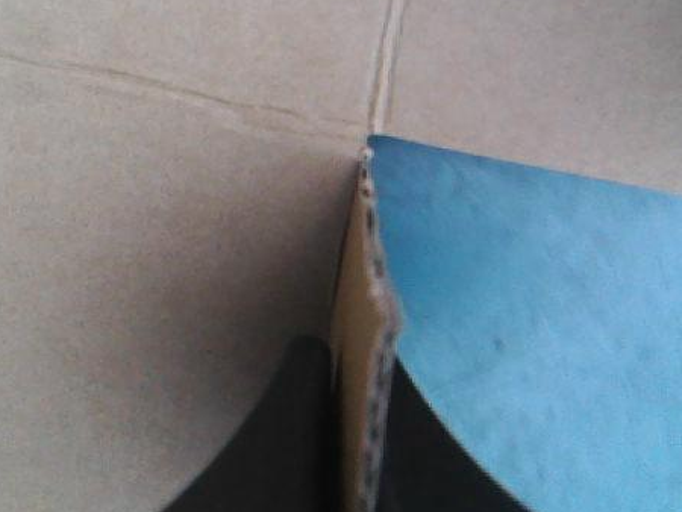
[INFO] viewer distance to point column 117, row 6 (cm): 16.3
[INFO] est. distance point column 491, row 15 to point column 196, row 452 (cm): 12.3
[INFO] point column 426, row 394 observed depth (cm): 18.3
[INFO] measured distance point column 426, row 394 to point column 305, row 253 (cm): 4.5
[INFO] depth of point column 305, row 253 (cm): 17.5
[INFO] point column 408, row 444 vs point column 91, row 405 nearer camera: point column 408, row 444
